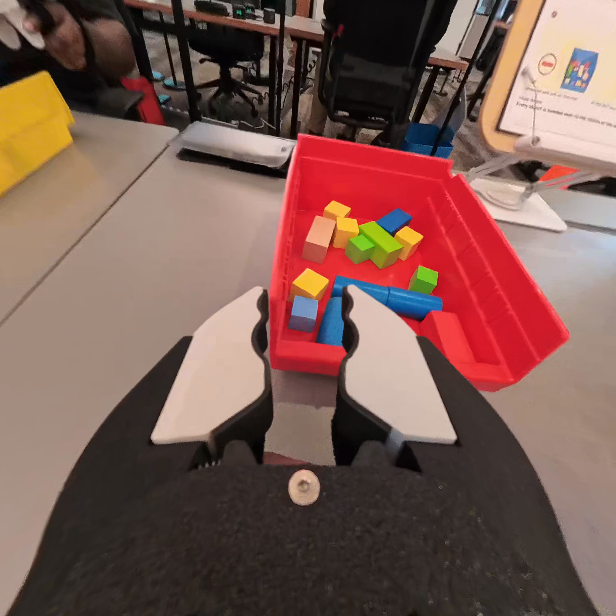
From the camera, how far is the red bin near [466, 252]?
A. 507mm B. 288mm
B

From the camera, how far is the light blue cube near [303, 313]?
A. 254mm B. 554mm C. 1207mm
A

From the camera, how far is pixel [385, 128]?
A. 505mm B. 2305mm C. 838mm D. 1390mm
D

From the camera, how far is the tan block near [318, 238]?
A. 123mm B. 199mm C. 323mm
C

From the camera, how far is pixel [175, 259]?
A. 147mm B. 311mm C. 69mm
B

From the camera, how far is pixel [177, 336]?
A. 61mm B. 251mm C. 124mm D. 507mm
B

